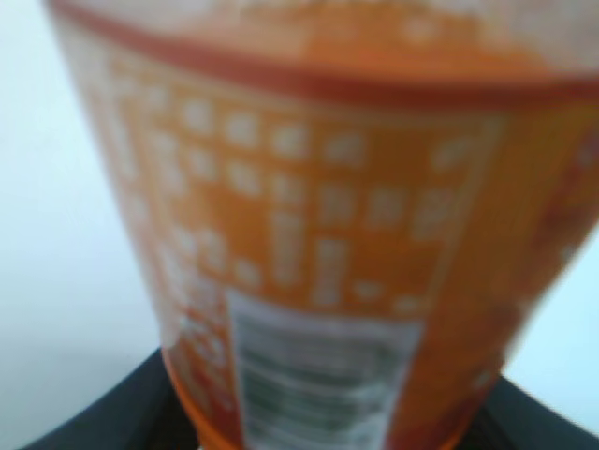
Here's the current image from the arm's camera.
**Question:** How far away does the spot at column 11, row 399 sit from the point where this was shot?
**Answer:** 15.9cm

**Question:** How far away does the spot at column 63, row 213 sit from the point where this was shot?
**Answer:** 23.3cm

**Question:** How far away does the spot at column 2, row 286 sit from the point where this was shot?
**Answer:** 19.4cm

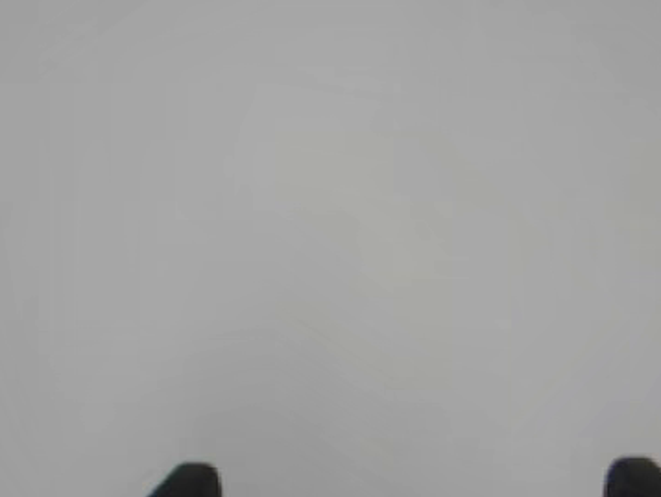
**Question:** How far away does the spot at column 244, row 292 sit from the point where this was shot?
**Answer:** 45.6cm

**Question:** How far away does the spot at column 132, row 187 sit from the point where this was shot?
**Answer:** 51.8cm

**Question:** How far away does the spot at column 6, row 318 sit from the point where this was shot?
**Answer:** 45.4cm

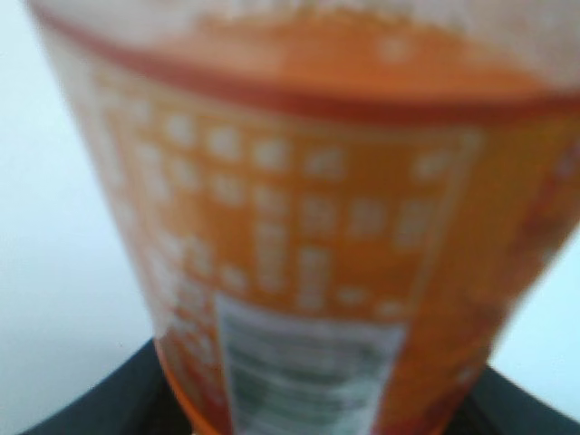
**Question:** How far away does the spot at column 22, row 285 sit from the point where this was shot?
**Answer:** 19.2cm

**Question:** How far away does the spot at column 115, row 326 sit from the point where this was shot?
**Answer:** 18.2cm

**Question:** How far away does the spot at column 62, row 326 sit from the point where this was shot?
**Answer:** 18.0cm

